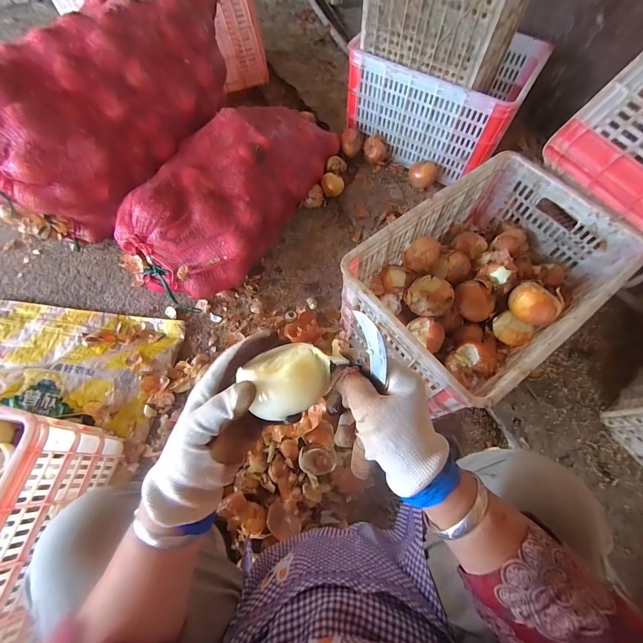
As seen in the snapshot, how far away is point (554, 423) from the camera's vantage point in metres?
0.715

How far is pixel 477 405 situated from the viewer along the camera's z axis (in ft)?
1.538

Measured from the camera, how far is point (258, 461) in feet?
2.187

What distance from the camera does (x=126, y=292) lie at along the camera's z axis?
91.4 cm

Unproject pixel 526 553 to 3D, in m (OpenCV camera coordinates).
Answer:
(0.156, 0.176, 0.232)

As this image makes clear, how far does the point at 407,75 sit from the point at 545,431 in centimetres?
102.5

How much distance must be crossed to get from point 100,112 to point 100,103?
20mm

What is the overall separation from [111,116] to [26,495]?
0.805 metres

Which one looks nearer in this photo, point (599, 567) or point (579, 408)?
point (599, 567)

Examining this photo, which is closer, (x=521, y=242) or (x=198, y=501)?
(x=198, y=501)

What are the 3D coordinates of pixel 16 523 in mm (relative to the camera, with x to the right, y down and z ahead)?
(-475, 315, 475)

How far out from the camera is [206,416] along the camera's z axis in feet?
0.786

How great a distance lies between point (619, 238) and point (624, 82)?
277 millimetres

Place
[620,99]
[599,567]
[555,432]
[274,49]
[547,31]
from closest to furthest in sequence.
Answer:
[599,567], [620,99], [555,432], [547,31], [274,49]

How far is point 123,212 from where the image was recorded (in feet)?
2.423

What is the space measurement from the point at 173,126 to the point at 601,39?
4.588 ft

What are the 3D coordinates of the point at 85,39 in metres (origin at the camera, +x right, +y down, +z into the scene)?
(-0.566, -0.675, 0.729)

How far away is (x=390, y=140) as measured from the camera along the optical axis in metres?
1.071

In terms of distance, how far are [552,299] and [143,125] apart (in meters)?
1.040

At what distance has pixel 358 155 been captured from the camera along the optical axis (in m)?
1.118

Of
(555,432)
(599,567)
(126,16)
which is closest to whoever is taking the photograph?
(599,567)

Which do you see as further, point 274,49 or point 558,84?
point 274,49

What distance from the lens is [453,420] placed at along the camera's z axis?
2.454ft
